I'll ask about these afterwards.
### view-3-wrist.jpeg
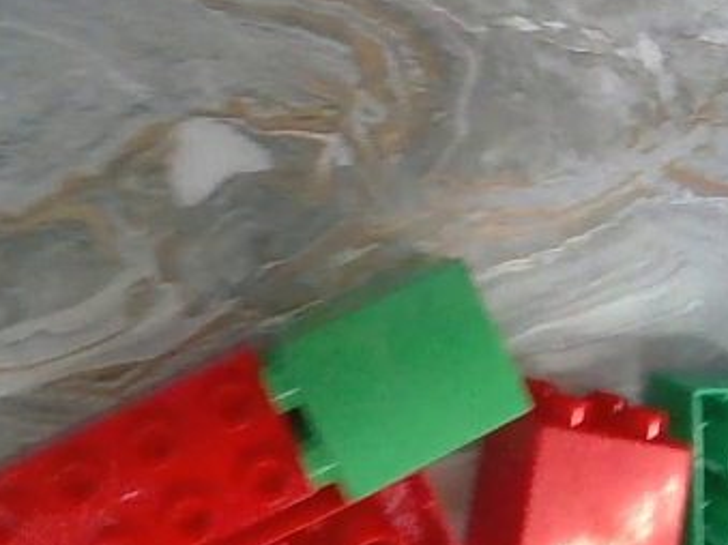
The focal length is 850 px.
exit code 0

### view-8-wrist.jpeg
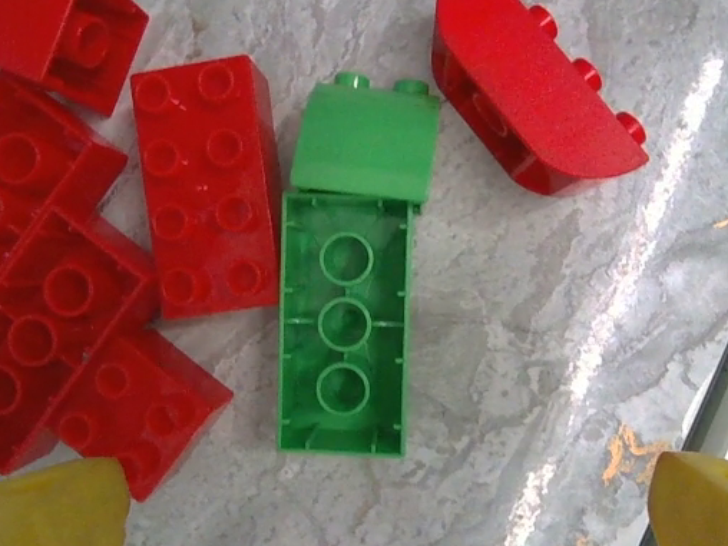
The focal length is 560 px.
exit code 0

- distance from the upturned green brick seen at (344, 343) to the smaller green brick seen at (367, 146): 1.9 inches
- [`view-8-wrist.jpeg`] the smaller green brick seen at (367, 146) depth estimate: 5.1 inches
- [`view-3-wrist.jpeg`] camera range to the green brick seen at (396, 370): 6.1 inches
